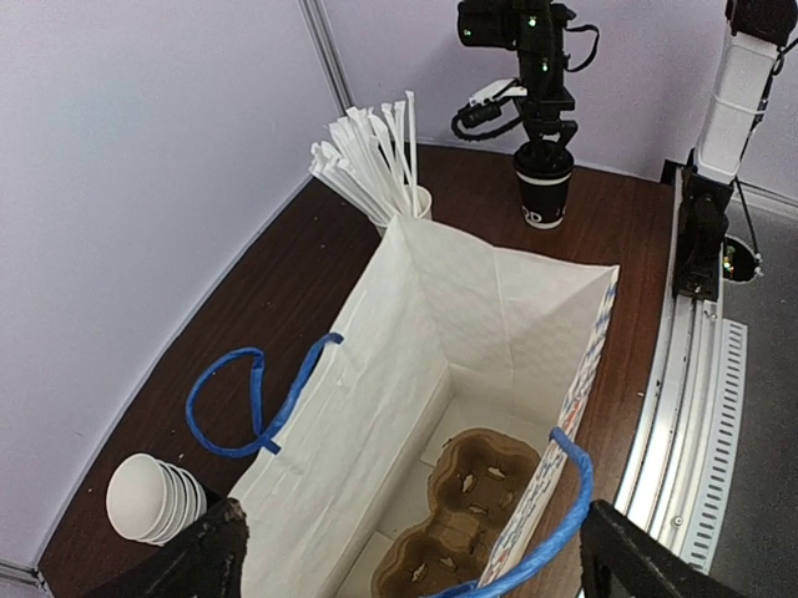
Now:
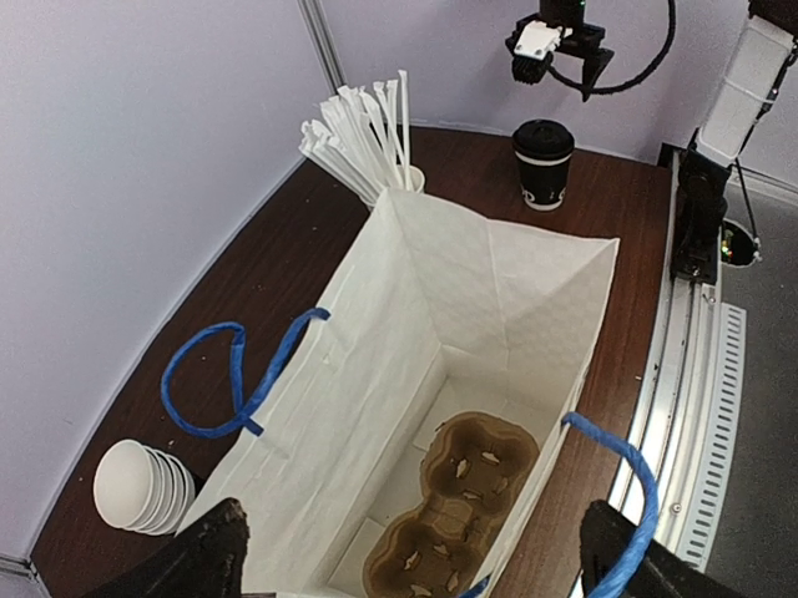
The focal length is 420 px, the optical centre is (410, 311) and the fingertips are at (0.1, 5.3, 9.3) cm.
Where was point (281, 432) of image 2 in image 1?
[296, 451]
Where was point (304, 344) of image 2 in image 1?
[319, 367]
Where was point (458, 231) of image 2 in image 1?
[465, 257]
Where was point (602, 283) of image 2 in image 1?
[603, 307]
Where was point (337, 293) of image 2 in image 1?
[349, 318]
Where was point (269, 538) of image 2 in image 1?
[283, 551]
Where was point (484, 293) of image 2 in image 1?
[490, 315]
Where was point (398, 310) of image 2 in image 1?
[407, 332]
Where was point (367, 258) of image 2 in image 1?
[378, 283]
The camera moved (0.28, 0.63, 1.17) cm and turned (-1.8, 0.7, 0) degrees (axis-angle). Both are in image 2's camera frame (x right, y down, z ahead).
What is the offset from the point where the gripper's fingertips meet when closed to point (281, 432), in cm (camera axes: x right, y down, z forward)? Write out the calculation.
Match in image 1: (296, 451)
Lens distortion: too large to triangulate
Estimated depth ≈ 21.2 cm
Right of the camera ≈ -6.9 cm
Down from the camera ≈ 6.5 cm
From the fingertips = (right, down, depth) - fingertips = (-6.9, 6.5, 21.2) - (0.1, 5.3, 9.3) = (-7.0, 1.2, 11.9) cm
If I closed now, would that point be between the fingertips? no
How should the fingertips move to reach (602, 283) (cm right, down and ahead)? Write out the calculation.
Match in image 1: (603, 307)
Lens distortion: too large to triangulate
Estimated depth ≈ 22.0 cm
Right of the camera ≈ 10.9 cm
Down from the camera ≈ -1.6 cm
From the fingertips = (right, down, depth) - fingertips = (10.9, -1.6, 22.0) - (0.1, 5.3, 9.3) = (10.8, -6.9, 12.7) cm
If I closed now, would that point be between the fingertips? no
